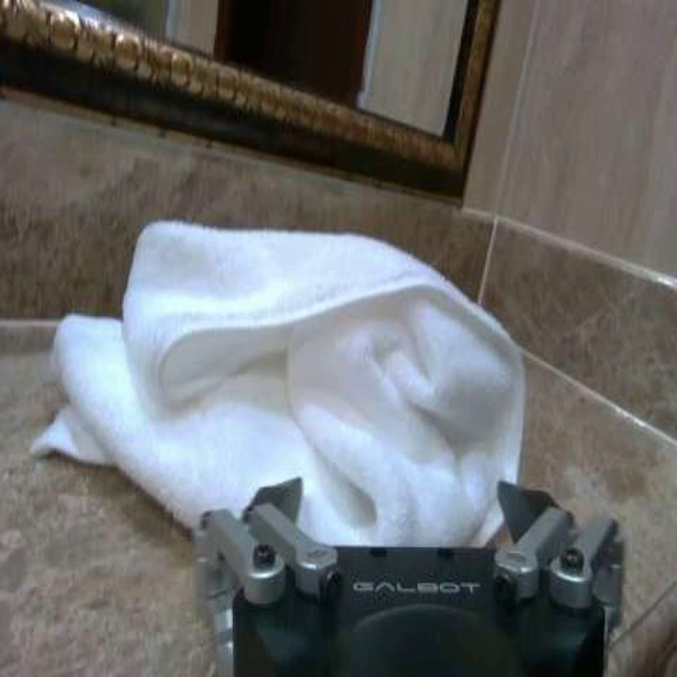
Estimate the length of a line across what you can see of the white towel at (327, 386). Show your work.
Real size ≈ 25.9 cm
Endpoints: (54, 353), (523, 411)
Size in pixels = √((523 − 54)² + (411 − 353)²) = 473 px
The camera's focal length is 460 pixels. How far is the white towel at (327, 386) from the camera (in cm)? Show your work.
Depth = focal length × real size / size in pixels = 460 × 25.9 / 473 = 25.2 cm
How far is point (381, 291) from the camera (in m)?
0.244
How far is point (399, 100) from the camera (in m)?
0.734
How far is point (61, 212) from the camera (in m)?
0.332
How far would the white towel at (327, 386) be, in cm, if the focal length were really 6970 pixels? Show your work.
Depth = focal length × real size / size in pixels = 6970 × 25.9 / 473 = 381.7 cm
